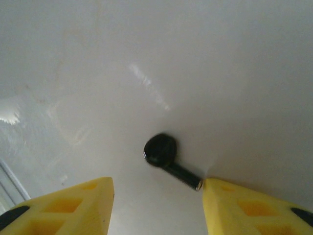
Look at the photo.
Measured at the fingertips, my distance to the loose earbud at (164, 154) is 18 millimetres.
